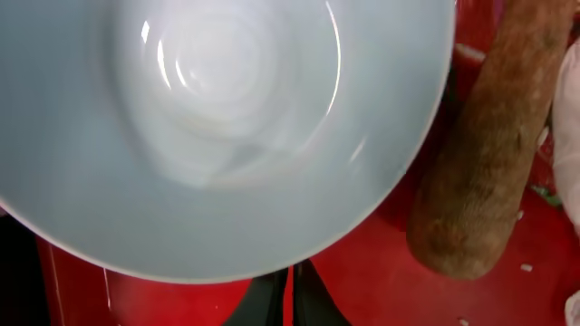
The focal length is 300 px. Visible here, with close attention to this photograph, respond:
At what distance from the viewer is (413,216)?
109 mm

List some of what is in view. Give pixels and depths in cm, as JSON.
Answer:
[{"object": "small light blue bowl", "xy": [227, 127], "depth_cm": 11.2}, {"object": "brown sausage-like stick", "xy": [489, 154], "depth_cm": 9.2}]

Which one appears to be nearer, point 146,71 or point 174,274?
point 174,274

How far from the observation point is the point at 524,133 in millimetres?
91

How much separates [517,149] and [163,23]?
126 mm

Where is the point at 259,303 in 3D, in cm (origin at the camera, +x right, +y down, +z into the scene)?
(-0.7, 3.0, 6.3)

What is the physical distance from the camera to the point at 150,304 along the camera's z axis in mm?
134

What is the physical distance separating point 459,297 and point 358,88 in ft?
0.358

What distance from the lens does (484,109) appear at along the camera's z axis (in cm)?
9.5

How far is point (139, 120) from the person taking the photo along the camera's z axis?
108 millimetres

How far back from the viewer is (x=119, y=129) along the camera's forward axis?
10.5 cm

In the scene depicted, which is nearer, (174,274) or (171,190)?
(174,274)

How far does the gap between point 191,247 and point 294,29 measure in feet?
0.266

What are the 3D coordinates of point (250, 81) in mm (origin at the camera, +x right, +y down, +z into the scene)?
(-15, -31, 109)

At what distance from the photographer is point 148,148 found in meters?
0.108

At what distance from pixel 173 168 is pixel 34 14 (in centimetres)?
6.3

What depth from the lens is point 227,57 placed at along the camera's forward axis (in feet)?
0.352
